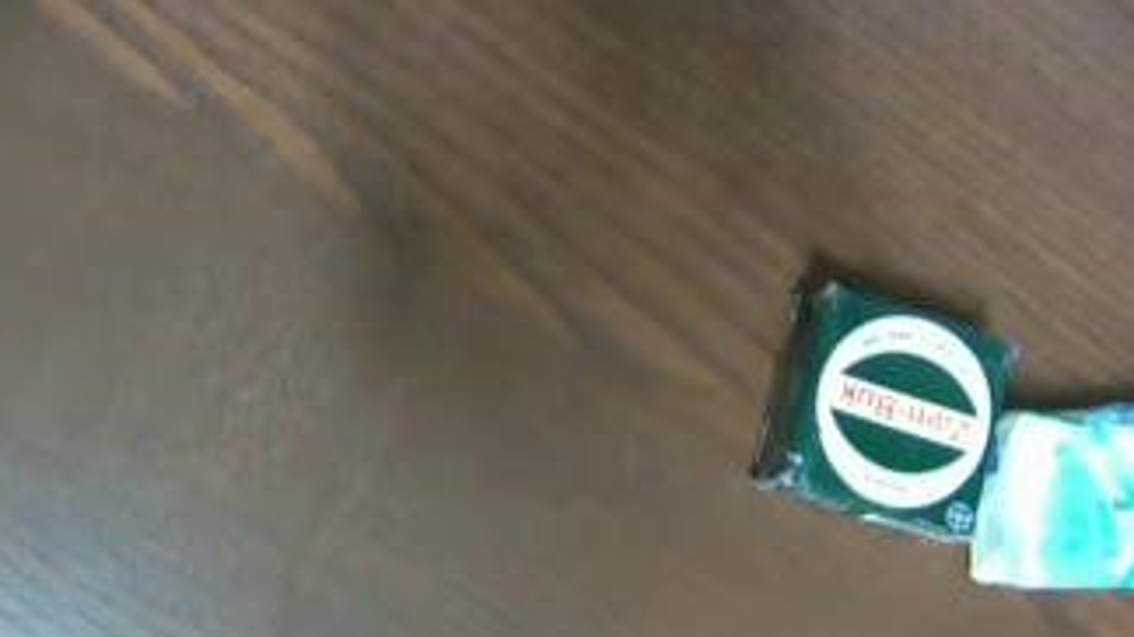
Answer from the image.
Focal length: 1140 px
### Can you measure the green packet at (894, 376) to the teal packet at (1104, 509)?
7.4 cm

